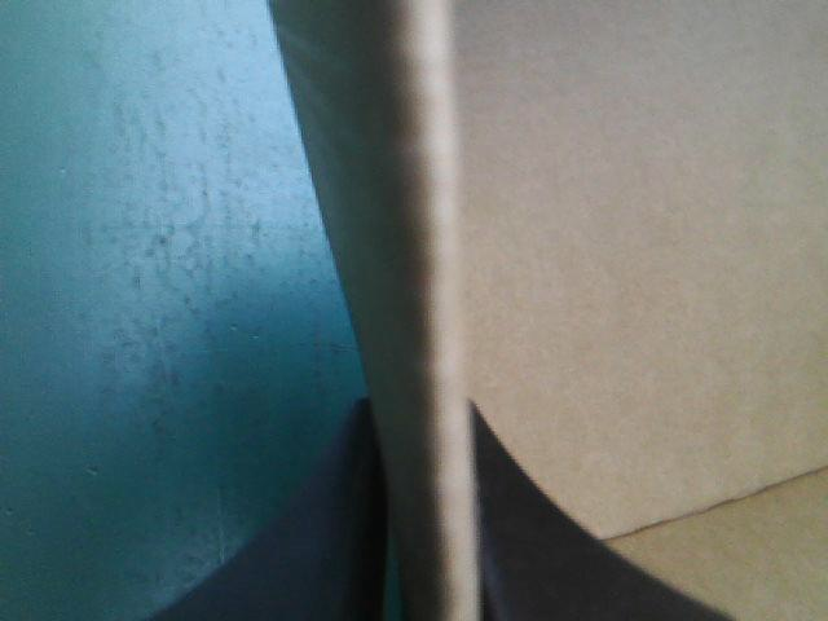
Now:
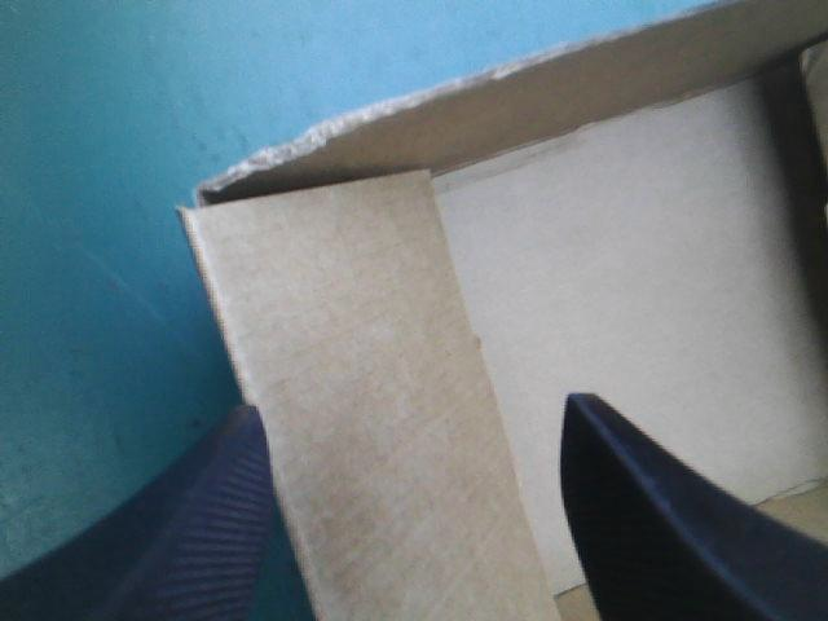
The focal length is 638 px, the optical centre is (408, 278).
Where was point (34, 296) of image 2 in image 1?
[24, 99]
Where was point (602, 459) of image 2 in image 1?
on the gripper
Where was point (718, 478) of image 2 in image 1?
[570, 402]
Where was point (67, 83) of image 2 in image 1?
out of view
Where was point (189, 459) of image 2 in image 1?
on the gripper
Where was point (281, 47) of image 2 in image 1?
out of view
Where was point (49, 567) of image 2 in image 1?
on the gripper
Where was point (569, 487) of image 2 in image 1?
on the gripper
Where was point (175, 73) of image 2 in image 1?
out of view
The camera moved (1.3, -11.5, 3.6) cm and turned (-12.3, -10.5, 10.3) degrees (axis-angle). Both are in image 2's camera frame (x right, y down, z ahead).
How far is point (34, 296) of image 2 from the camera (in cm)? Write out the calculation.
Match in image 1: (24, 99)
Lens distortion: small
Corrected for the turn = (24, 99) rotated by (12.3, 10.5, -10.3) degrees = (112, 28)
Parallax in y = 28 − 296 = -268 px
Pixels from centre = 28 − 278 = -250 px
Depth = (focal length × move down − pixels from centre × move ahead) ÷ parallax = (638 × (-11.5) − (-250) × 3.6) ÷ (-268) = (-7337 − (-900)) ÷ (-268) = -6437 ÷ (-268) = 24.0 cm
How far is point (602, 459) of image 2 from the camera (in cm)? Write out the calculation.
Match in image 1: it moves with the camera, so can't triangulate
Estimated depth ≈ 9.7 cm
